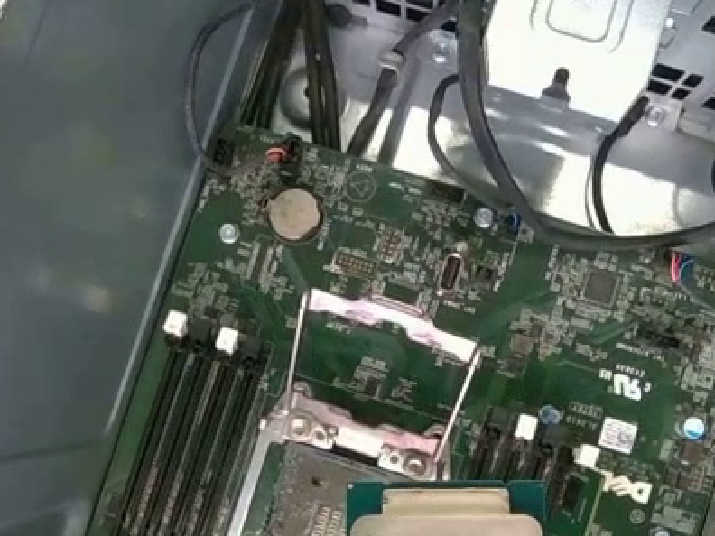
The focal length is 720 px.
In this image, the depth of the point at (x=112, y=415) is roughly 10.9 in.
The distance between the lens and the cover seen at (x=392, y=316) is 11.0 in.
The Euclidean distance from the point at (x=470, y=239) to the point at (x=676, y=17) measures 4.1 in.
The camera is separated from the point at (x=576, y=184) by 11.5 in.
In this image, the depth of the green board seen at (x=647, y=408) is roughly 10.5 in.
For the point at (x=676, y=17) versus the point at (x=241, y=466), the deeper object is the point at (x=241, y=466).
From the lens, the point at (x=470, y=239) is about 11.1 in away.
